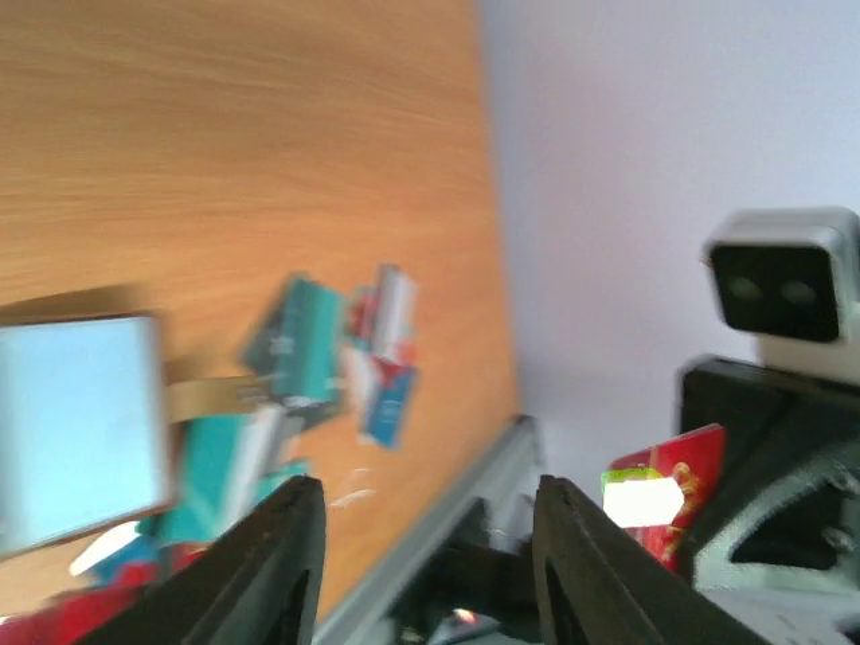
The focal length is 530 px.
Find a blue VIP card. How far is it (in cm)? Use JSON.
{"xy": [386, 413], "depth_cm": 47.6}
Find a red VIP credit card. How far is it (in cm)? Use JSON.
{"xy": [681, 466], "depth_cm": 15.2}
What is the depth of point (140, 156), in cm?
28.2
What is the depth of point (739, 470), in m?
0.164
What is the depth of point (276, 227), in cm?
36.6
